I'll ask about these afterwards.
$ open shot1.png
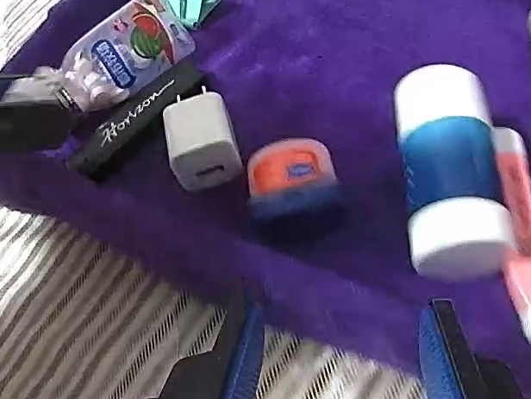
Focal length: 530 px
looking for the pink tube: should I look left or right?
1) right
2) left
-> 1
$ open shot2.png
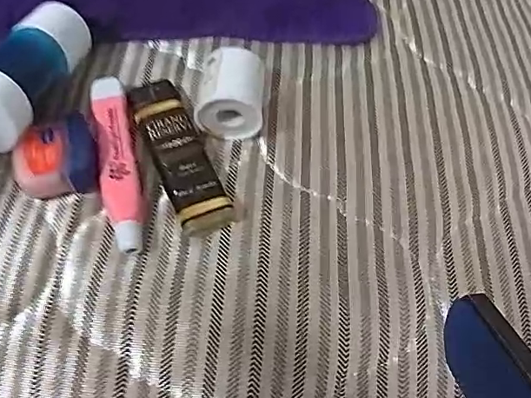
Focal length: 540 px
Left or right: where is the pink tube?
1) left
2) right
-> 1
